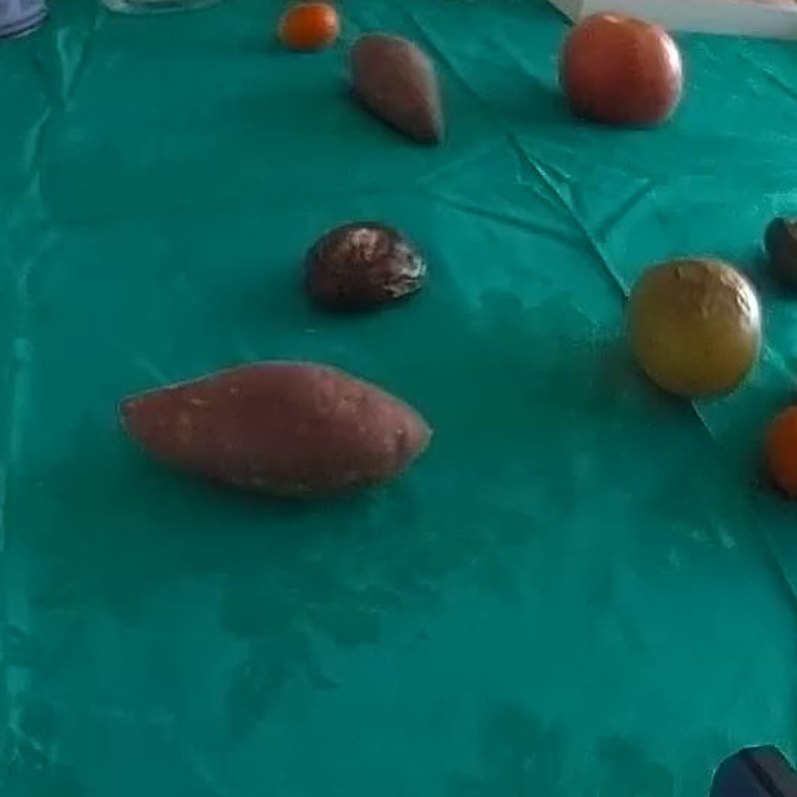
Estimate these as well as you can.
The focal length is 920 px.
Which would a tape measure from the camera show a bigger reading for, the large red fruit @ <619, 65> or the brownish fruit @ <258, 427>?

The large red fruit.

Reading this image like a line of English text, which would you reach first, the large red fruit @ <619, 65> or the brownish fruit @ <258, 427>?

The brownish fruit.

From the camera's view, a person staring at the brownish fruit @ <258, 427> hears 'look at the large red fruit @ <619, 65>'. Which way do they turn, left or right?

Right.

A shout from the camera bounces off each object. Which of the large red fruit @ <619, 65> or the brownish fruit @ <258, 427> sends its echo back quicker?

The brownish fruit.

